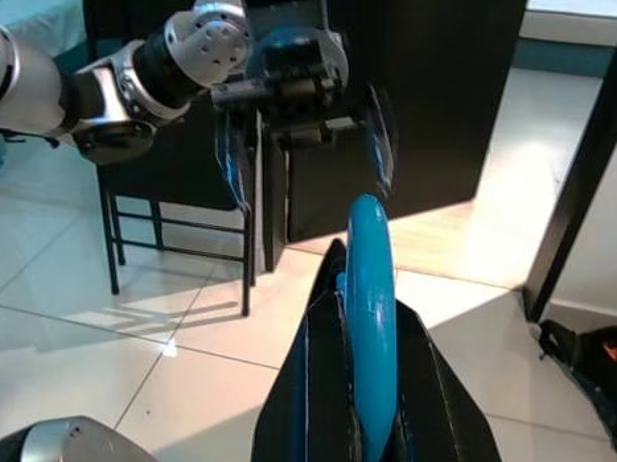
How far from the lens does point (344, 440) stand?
0.065 m

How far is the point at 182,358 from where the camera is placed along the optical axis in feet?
4.215

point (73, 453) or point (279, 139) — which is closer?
point (279, 139)

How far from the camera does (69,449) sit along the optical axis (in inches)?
18.32

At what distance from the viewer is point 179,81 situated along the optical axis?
424 millimetres

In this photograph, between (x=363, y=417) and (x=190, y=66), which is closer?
(x=363, y=417)

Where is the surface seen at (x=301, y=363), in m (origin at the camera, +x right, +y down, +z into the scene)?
(-0.001, 0.019, 0.075)

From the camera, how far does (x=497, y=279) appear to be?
1.472 meters

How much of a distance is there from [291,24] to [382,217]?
0.780 ft

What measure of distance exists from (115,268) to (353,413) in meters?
1.472

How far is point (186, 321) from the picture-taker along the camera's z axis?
4.533ft

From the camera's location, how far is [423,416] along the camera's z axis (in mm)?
70

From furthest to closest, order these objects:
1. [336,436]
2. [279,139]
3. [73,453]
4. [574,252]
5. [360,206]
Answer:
[574,252] > [73,453] > [279,139] > [360,206] > [336,436]

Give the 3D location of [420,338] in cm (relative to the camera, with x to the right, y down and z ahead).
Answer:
(1.8, 1.7, 8.4)

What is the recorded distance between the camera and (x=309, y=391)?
0.230 ft

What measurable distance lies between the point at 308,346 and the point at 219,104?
0.840ft

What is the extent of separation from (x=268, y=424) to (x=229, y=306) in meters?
1.378

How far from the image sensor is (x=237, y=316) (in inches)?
54.93

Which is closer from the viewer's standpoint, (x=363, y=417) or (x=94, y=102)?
(x=363, y=417)

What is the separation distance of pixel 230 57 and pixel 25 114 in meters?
0.153

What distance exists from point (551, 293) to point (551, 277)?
4.4 cm

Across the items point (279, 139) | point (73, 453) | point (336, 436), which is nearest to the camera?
point (336, 436)

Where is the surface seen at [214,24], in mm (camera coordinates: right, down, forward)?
(-68, -150, 387)
